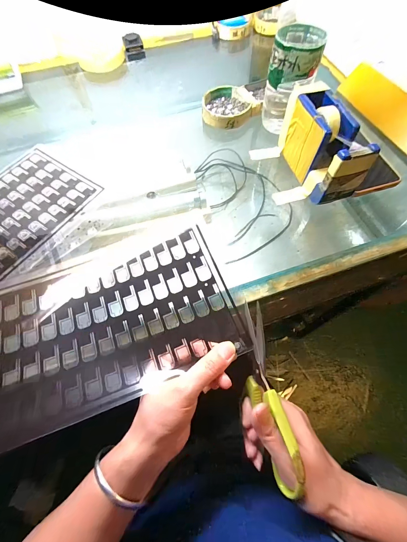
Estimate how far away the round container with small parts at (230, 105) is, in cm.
41.2
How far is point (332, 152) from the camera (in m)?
0.287
